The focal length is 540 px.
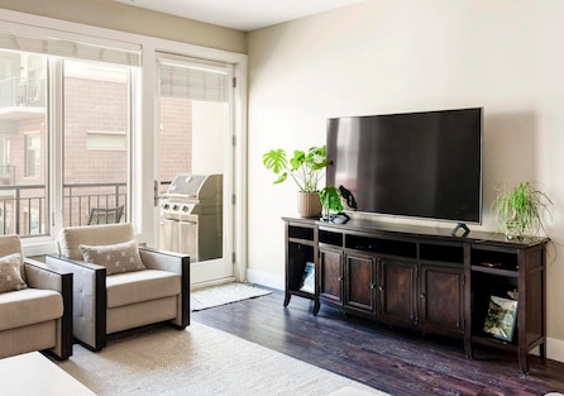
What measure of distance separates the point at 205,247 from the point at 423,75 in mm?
2703

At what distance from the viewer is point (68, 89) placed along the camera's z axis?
14.6ft

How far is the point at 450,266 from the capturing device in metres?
3.57

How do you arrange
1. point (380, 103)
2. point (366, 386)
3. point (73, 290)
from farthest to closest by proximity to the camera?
point (380, 103), point (73, 290), point (366, 386)

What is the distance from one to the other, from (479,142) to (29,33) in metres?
3.43

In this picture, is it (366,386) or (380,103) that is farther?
(380,103)

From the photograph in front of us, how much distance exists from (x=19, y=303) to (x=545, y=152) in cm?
345

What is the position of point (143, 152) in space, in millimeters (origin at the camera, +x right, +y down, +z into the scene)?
(-1252, -413, 4839)

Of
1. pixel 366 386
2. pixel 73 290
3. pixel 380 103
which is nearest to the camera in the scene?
pixel 366 386

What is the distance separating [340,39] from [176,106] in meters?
1.70

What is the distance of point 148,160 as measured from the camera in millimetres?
4879

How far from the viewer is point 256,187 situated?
5.56 metres

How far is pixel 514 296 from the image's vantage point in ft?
11.4

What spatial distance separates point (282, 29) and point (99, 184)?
2.30m

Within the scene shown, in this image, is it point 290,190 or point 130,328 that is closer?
point 130,328

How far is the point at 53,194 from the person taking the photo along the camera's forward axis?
14.3 feet

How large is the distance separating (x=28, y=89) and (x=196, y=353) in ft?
8.11

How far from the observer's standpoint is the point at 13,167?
4174 mm

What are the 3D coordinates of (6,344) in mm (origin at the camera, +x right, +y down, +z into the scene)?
(-1653, 881, 3242)

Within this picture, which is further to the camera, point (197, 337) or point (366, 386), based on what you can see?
point (197, 337)

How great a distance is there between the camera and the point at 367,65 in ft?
14.8

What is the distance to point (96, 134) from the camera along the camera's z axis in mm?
4619

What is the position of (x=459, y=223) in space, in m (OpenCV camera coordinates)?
(1.23, 0.17, 3.70)
